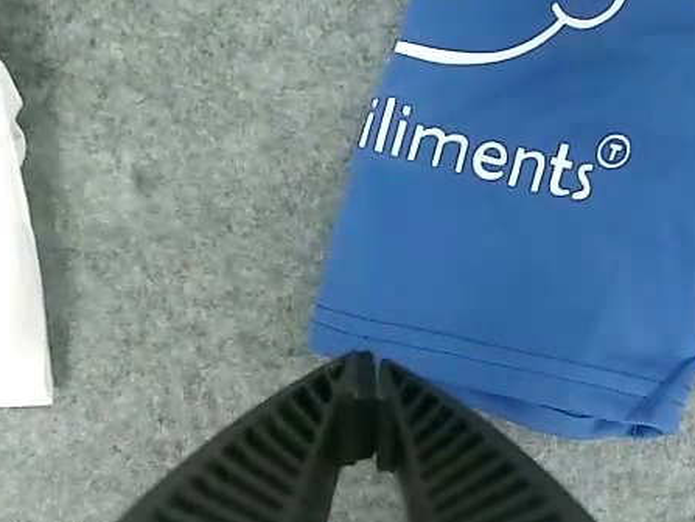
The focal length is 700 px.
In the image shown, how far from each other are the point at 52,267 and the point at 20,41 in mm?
82

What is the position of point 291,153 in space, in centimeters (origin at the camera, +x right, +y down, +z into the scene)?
(-2.0, -3.9, 25.4)

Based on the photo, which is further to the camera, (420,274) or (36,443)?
(36,443)

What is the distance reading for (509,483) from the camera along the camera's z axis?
0.315 ft

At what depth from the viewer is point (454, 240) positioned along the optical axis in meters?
0.232

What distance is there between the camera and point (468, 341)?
233mm

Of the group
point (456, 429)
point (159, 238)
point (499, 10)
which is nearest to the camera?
point (456, 429)

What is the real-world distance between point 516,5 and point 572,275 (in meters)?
0.091

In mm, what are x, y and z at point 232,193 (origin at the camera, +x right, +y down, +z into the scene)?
(-41, -24, 258)

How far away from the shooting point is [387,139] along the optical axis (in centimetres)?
23.1

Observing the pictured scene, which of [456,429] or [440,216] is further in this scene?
[440,216]

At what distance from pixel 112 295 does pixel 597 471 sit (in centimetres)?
19.8

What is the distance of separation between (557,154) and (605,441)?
11.6cm

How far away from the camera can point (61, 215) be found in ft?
0.884

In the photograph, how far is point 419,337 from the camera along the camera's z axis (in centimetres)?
23.4

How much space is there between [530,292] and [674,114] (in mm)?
76

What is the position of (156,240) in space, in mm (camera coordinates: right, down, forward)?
(-70, -8, 267)

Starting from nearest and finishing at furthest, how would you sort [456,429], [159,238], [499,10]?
1. [456,429]
2. [499,10]
3. [159,238]

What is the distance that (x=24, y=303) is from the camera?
0.854 ft

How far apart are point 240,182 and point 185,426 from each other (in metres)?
0.097

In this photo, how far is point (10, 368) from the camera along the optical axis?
26.6 cm

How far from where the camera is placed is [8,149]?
0.250 m

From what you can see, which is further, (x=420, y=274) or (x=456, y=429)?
(x=420, y=274)
